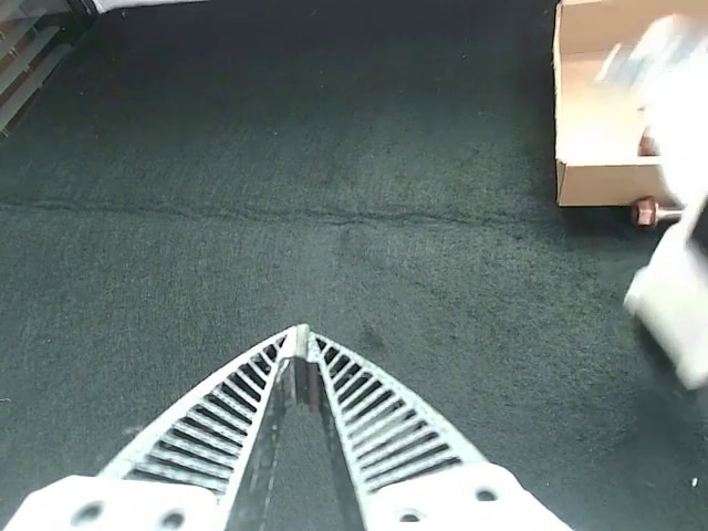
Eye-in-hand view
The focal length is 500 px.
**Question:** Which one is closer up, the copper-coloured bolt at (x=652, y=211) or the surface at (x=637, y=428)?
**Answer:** The surface at (x=637, y=428).

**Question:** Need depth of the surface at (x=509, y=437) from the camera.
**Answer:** 27.9cm.

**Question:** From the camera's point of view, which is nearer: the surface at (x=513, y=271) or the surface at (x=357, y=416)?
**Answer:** The surface at (x=357, y=416).

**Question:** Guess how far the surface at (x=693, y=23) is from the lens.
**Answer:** 43.1cm.

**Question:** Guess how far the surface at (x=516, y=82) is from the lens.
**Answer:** 44.5cm.

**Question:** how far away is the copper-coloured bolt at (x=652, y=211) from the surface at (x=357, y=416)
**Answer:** 32.1cm.

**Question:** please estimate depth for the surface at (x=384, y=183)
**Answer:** 40.2cm.

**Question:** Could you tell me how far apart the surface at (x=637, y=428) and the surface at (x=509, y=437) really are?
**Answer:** 6.7cm.

